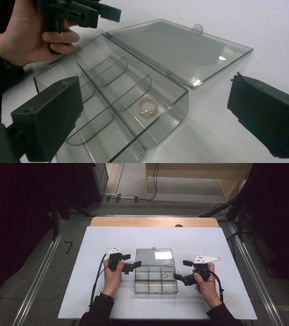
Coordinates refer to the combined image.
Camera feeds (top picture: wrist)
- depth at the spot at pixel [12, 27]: 23cm
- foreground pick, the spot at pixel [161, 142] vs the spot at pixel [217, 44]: the spot at pixel [161, 142]
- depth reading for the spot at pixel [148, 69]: 23cm
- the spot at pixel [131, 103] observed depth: 19cm
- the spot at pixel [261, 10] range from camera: 25cm
